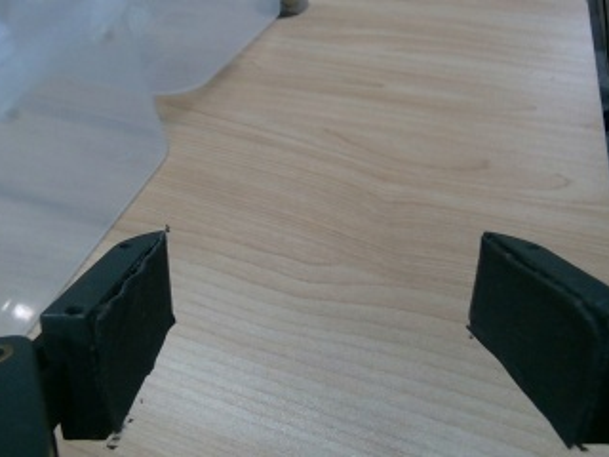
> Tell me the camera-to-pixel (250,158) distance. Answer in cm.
around 24.9 cm
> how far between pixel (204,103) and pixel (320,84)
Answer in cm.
around 8.3 cm
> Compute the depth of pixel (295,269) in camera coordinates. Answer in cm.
around 20.1 cm
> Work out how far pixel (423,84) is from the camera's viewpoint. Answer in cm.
around 29.2 cm
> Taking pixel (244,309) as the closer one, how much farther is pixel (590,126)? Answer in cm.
around 7.3 cm
